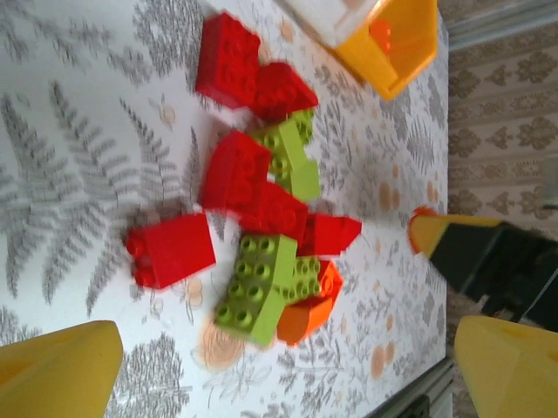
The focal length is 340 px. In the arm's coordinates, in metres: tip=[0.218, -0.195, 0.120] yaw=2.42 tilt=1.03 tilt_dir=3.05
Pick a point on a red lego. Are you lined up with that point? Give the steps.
Red lego: pixel (171, 250)
Going straight down, the gripper lands at: (104, 295)
Gap right in the image ≈ 0.026 m
Gap up in the image ≈ 0.020 m
Image right, in the arm's axes = (cos(yaw), sin(yaw)) = (cos(2.42), sin(2.42)) = (-0.751, 0.661)
Image up, in the arm's axes = (-sin(yaw), cos(yaw)) = (-0.661, -0.751)
Move = gap right × image right + gap up × image up = 0.026 × (-0.751, 0.661) + 0.020 × (-0.661, -0.751) = (-0.033, 0.002) m
Goal = tip + move = (0.218, -0.195) + (-0.033, 0.002) = (0.185, -0.193) m
Distance to move = √((-0.033)² + 0.002²) = 0.033 m
Lined up (within 0.02 m)? 0.033 ≥ 0.02, so no
